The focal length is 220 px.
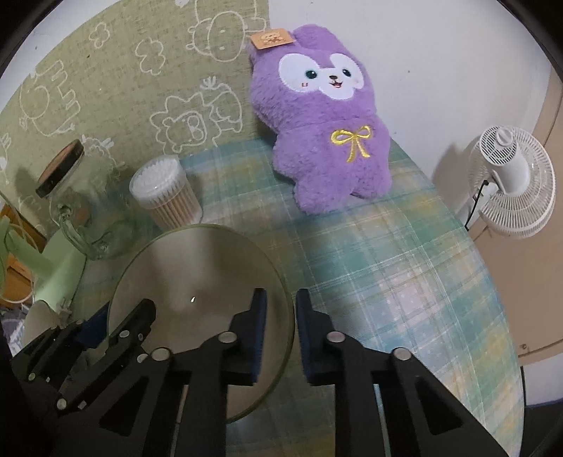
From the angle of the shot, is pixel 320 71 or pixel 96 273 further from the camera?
pixel 96 273

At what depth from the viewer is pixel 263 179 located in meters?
0.255

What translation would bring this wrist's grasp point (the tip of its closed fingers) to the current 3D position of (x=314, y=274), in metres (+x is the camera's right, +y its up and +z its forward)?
(0.030, 0.007, 0.060)

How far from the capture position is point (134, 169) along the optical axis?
26.6 cm

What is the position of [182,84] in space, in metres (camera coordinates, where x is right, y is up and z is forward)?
(-0.118, 0.191, 0.194)

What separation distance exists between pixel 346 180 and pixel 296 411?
203 mm

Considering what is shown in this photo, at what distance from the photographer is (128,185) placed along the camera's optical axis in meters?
0.268

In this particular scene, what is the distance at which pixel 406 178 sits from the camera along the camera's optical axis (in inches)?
9.55

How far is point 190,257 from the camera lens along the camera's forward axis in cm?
15.1

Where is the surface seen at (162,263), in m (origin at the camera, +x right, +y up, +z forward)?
(-0.087, -0.016, 0.145)

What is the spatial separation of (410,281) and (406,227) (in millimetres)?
61

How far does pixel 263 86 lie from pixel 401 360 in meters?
0.224

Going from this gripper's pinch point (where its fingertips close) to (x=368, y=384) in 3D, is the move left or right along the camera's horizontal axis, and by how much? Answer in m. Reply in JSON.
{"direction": "right", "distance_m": 0.026}

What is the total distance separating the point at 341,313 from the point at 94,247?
0.890 feet

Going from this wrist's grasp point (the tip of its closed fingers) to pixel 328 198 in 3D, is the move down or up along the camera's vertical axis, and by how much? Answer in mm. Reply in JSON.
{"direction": "up", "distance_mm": 77}

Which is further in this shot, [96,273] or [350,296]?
[96,273]

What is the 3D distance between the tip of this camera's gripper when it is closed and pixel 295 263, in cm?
7.0

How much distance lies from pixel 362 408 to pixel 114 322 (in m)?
0.150

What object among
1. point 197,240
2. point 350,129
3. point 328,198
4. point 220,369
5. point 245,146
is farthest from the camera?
point 245,146

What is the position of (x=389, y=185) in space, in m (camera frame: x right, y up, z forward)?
(0.124, 0.063, 0.217)

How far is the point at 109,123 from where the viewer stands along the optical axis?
0.192 meters

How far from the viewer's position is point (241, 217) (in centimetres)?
22.8

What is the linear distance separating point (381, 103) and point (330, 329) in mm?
360

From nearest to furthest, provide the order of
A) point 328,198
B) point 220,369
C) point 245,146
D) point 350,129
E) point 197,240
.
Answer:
point 220,369, point 197,240, point 350,129, point 328,198, point 245,146

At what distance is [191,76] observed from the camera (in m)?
0.189

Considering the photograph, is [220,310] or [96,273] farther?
[96,273]

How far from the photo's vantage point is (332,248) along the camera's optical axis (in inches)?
7.91
